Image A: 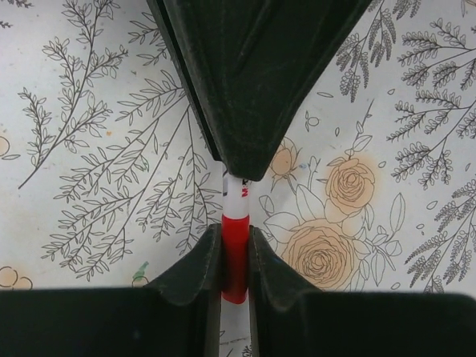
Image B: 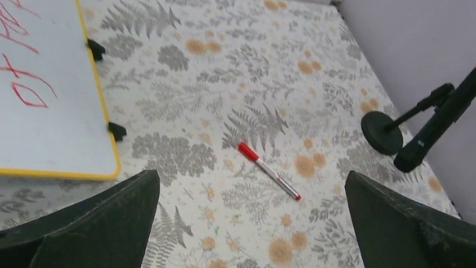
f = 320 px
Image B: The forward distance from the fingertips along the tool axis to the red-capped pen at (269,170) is 23.4 cm.
